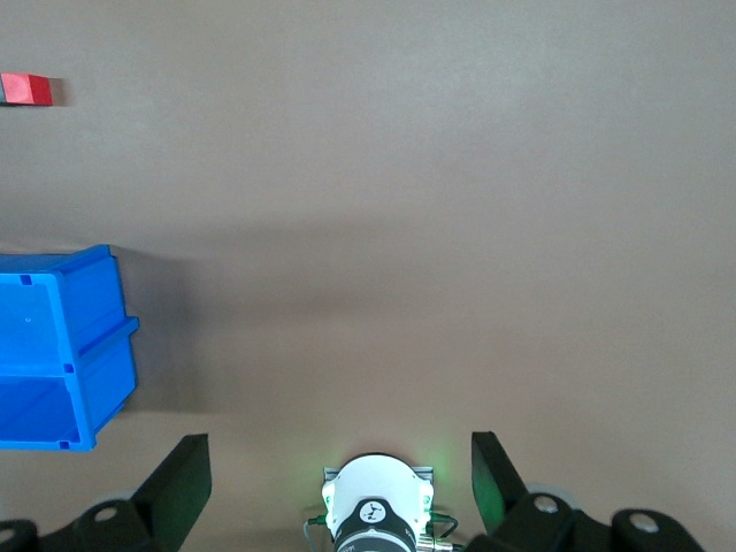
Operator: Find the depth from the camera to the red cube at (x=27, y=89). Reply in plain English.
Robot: The camera sees the red cube at (x=27, y=89) at a depth of 56.7 centimeters.
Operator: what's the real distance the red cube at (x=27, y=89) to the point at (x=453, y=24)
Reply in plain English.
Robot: The red cube at (x=27, y=89) and the point at (x=453, y=24) are 55.0 centimeters apart.
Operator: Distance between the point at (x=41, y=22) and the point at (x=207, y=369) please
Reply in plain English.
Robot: The straight-line distance between the point at (x=41, y=22) and the point at (x=207, y=369) is 52.7 centimeters.
